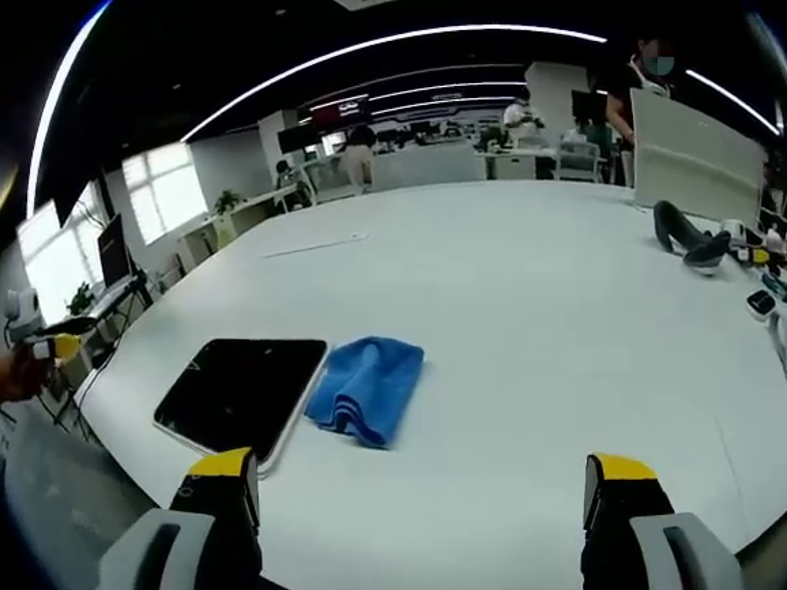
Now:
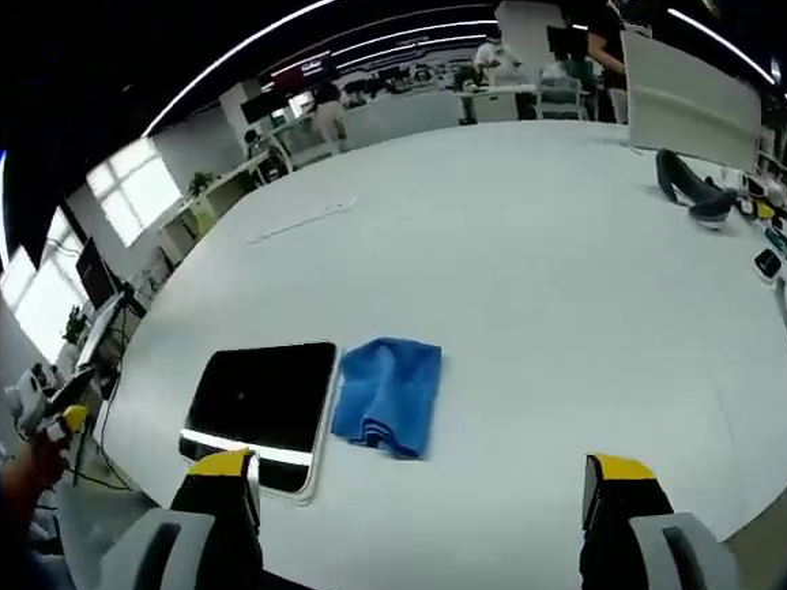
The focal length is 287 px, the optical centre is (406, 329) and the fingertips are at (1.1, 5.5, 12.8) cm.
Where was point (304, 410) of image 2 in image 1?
[283, 395]
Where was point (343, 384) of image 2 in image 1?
[326, 375]
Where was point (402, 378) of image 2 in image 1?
[383, 372]
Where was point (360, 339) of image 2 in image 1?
[349, 338]
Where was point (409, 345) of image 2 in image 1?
[393, 343]
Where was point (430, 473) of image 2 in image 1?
[398, 463]
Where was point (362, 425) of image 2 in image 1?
[334, 405]
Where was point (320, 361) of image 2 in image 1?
[309, 356]
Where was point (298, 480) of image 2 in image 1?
[262, 454]
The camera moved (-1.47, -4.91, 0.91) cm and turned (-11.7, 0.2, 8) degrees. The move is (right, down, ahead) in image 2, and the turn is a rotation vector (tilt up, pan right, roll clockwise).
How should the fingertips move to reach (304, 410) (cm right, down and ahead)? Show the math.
In image 1: (283, 395)
Lens distortion: small
With the camera's turn undone = (283, 395) rotated by (11.7, -0.2, -8) degrees = (292, 351)
Shift in y = 351 - 410 = -59 px
Pixels from centre = 351 - 329 = 22 px
Depth = (focal length * move down - pixels from centre * move ahead) / shift = (287 * (-4.91) - 22 * 0.91) / (-59) = (-1409.17 - 20.02) / (-59) = -1429.19 / (-59) = 24.2 cm
Right of the camera ~ -9.3 cm
Down from the camera ~ 7.4 cm
Offset = (right, down, depth) - fingertips = (-9.3, 7.4, 24.2) - (1.1, 5.5, 12.8) = (-10.4, 1.9, 11.4) cm
Between the fingers? no
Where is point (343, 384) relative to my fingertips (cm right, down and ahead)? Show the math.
In image 1: (326, 375)
Lens distortion: small
With the camera's turn undone = (326, 375) rotated by (11.7, -0.2, -8) degrees = (329, 327)
Shift in y = 327 - 384 = -57 px
Pixels from centre = 327 - 329 = -2 px
Depth = (focal length * move down - pixels from centre * move ahead) / shift = (287 * (-4.91) - (-2) * 0.91) / (-57) = (-1409.17 - (-1.82)) / (-57) = -1407.35 / (-57) = 24.7 cm
Right of the camera ~ -5.5 cm
Down from the camera ~ 4.9 cm
Offset = (right, down, depth) - fingertips = (-5.5, 4.9, 24.7) - (1.1, 5.5, 12.8) = (-6.6, -0.6, 11.9) cm
Between the fingers? no
